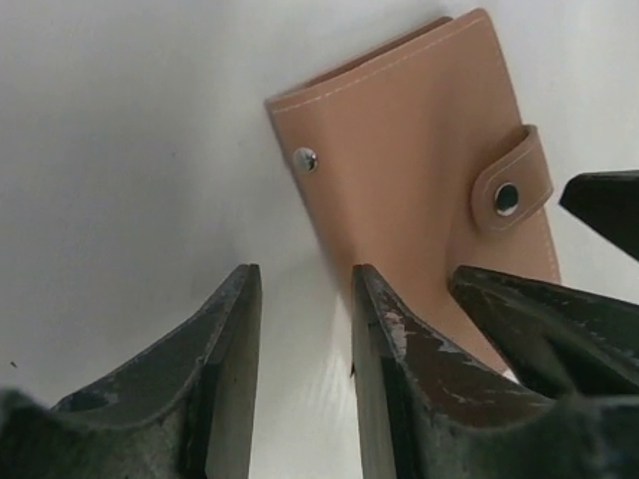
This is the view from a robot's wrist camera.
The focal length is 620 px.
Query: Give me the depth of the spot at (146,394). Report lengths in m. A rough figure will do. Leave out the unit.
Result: 0.08
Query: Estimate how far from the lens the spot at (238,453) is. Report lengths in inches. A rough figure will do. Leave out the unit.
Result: 4
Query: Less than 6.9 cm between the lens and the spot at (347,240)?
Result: No
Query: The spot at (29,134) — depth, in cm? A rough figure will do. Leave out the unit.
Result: 12
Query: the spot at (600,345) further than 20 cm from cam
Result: No
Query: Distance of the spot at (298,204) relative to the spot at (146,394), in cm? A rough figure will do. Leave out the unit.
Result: 9
